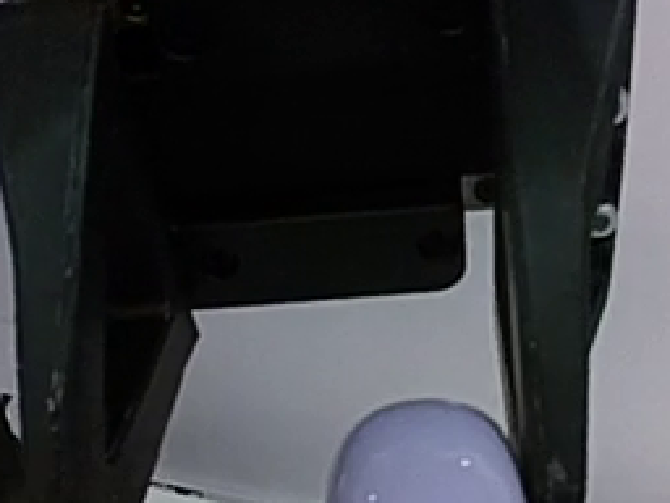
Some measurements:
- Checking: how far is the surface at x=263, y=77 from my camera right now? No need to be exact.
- approximately 14 cm
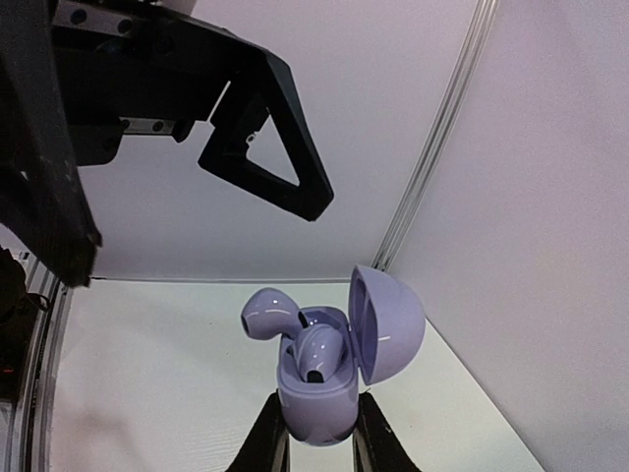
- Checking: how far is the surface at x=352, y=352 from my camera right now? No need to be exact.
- approximately 8 cm
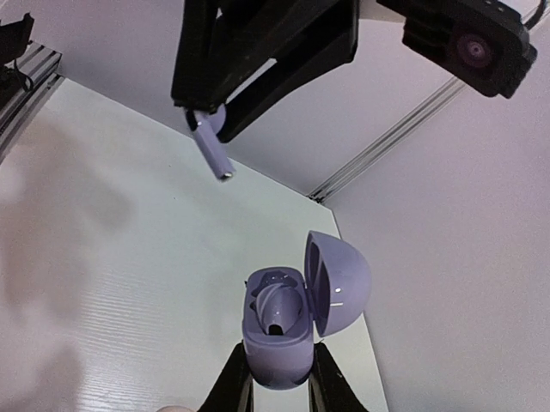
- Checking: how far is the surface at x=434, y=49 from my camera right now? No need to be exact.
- approximately 10 cm
